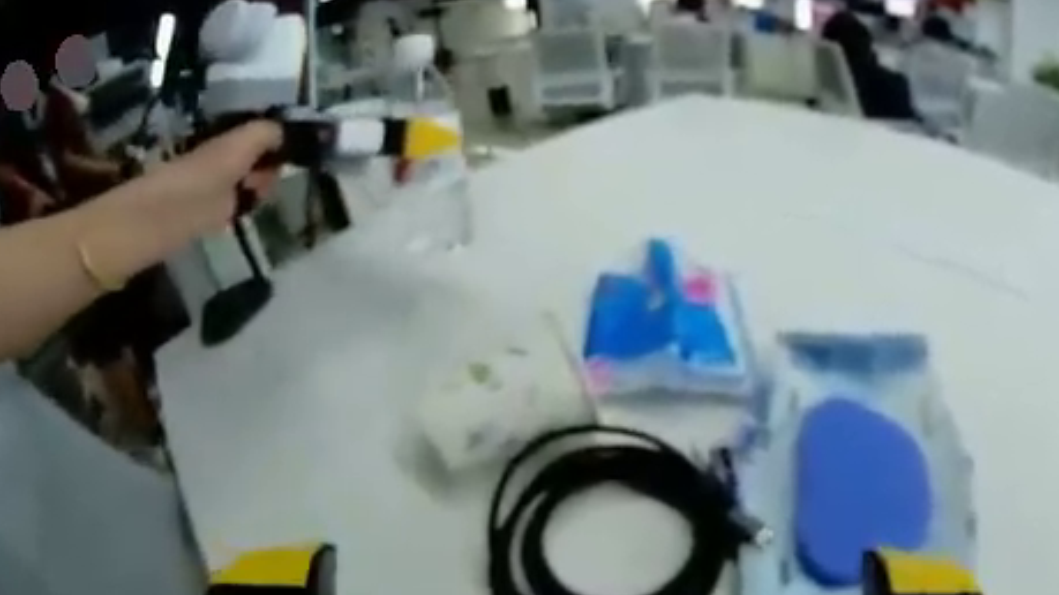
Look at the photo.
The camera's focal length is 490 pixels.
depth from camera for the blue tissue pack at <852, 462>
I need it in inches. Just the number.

8.5

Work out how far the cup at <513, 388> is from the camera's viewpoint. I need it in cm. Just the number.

22.7

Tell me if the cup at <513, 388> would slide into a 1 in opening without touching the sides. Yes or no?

no

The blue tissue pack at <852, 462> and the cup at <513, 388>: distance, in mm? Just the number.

173

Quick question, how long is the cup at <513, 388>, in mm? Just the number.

82

